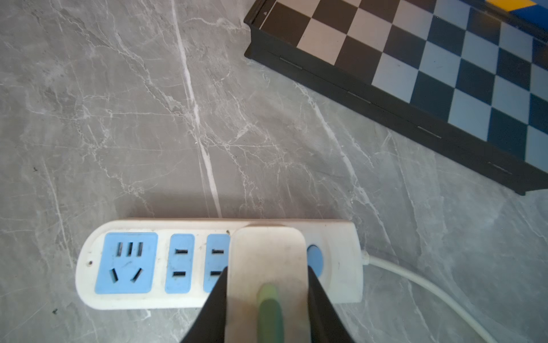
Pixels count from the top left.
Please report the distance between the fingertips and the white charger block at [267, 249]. 0.029 m.
